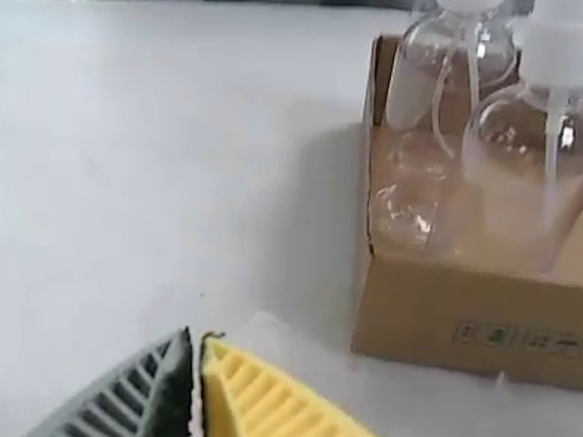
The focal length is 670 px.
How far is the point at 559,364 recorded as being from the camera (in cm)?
23.5

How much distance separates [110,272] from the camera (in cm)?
27.8

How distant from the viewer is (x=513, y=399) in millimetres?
241

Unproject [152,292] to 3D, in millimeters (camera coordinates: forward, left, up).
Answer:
(271, 57, -30)

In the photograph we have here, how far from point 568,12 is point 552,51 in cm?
1.1

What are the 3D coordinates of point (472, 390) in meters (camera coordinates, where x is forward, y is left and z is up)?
(0.243, -0.064, -0.061)

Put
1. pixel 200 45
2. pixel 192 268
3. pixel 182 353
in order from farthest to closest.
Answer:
pixel 200 45
pixel 192 268
pixel 182 353

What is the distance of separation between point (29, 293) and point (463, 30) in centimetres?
19.5

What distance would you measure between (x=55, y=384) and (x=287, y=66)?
24.2 cm

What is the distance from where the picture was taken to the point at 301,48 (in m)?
0.423

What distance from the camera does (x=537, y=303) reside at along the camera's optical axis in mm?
217

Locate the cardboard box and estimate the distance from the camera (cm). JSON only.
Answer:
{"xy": [528, 326], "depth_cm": 22.5}

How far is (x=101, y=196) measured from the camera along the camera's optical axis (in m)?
0.312

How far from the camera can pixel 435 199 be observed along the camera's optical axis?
0.309m

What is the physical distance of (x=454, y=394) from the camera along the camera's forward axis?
242mm

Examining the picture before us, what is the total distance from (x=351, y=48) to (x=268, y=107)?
0.287 feet

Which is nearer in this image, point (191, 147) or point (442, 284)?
point (442, 284)

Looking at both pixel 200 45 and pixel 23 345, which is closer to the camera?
pixel 23 345
